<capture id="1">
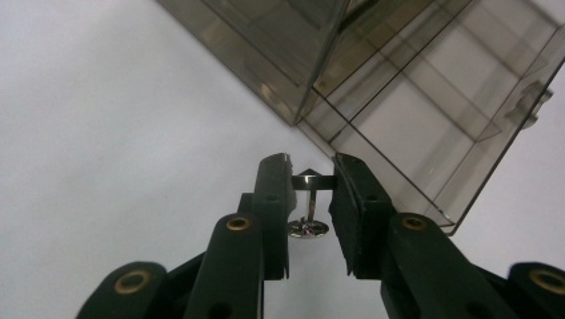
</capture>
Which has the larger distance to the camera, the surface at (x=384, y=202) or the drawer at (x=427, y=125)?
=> The drawer at (x=427, y=125)
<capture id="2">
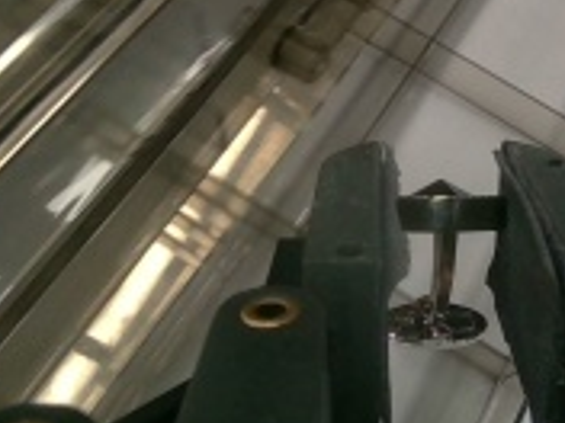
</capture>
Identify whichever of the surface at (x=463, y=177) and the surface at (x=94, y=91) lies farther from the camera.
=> The surface at (x=463, y=177)
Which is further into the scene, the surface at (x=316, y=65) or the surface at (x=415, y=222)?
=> The surface at (x=316, y=65)
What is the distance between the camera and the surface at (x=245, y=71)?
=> ~14.9cm
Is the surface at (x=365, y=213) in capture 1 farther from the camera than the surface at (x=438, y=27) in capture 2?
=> No
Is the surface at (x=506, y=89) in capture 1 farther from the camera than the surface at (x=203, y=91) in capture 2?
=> Yes
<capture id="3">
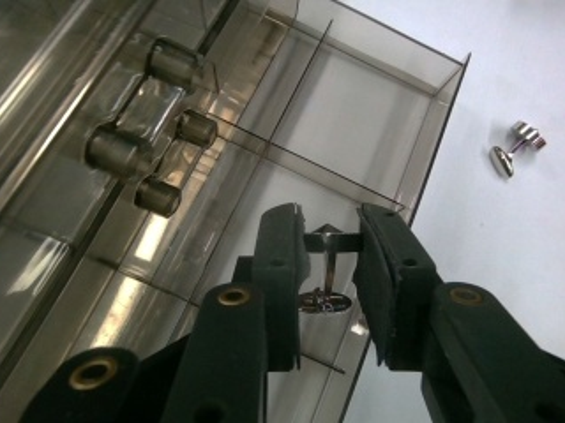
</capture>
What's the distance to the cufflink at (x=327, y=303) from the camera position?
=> ~10.7cm
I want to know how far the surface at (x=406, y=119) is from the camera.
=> ~19.4cm
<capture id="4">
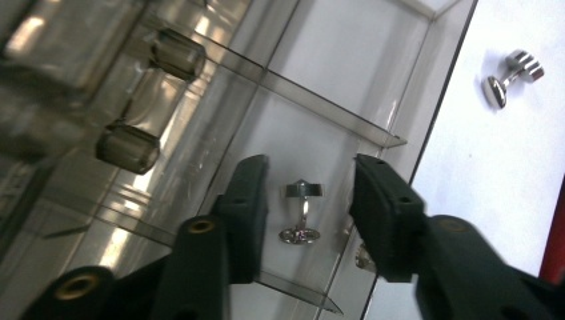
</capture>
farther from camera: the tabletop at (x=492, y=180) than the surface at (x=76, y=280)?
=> Yes
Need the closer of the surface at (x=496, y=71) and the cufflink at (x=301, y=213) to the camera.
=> The cufflink at (x=301, y=213)
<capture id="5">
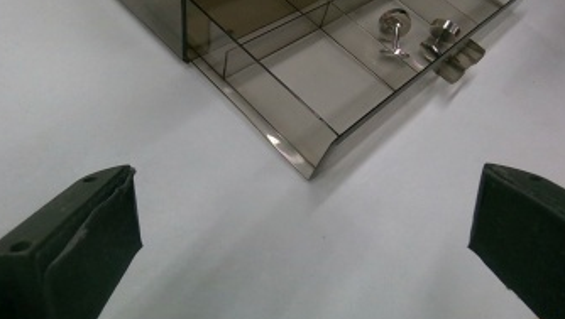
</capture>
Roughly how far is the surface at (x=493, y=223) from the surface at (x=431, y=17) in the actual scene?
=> ~20.7cm
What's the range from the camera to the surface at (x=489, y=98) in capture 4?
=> ~14.8cm
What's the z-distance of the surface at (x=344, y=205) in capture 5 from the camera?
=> ~15.8cm
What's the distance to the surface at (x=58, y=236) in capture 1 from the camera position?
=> ~12.1cm
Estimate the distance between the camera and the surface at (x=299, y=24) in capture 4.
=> ~13.3cm
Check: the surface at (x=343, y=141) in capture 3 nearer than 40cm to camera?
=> Yes
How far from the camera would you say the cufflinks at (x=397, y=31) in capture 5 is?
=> ~22.8cm
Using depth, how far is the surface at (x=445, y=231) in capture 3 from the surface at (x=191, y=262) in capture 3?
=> ~11.8cm
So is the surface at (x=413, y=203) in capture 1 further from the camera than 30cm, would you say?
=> No
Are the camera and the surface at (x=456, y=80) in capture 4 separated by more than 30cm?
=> No
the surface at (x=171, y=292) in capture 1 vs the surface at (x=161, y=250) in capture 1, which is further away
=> The surface at (x=161, y=250) in capture 1
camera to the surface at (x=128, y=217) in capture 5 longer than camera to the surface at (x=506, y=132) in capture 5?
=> No
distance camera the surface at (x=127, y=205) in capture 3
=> ~11.2cm
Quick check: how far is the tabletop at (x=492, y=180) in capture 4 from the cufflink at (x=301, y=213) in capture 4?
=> ~10.2cm
